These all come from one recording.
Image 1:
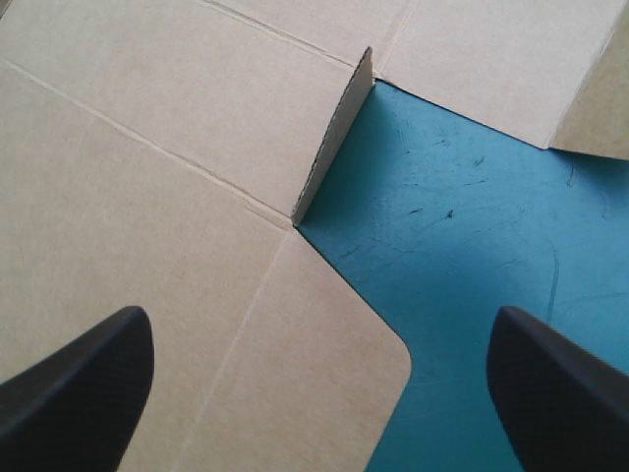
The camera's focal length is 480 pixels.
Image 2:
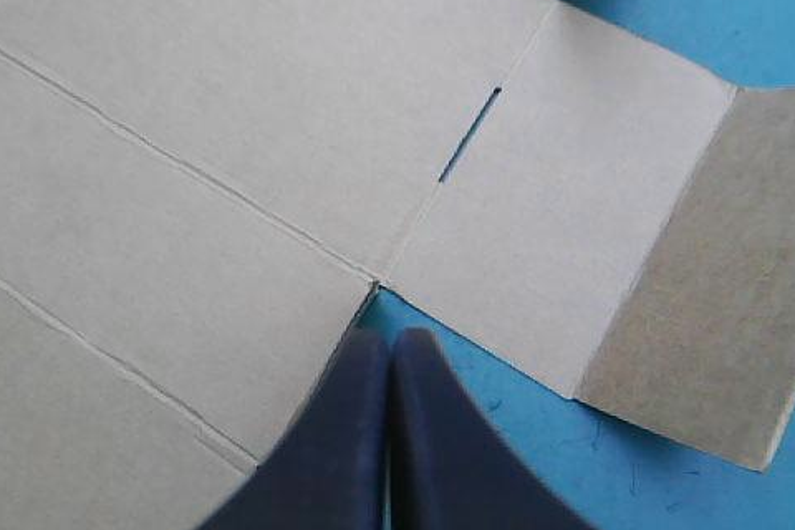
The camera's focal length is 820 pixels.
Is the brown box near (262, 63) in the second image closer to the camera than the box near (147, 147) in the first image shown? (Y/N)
N.
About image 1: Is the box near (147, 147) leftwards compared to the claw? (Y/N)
Y.
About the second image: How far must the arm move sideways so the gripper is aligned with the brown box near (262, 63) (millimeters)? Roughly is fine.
65 millimetres to the left.
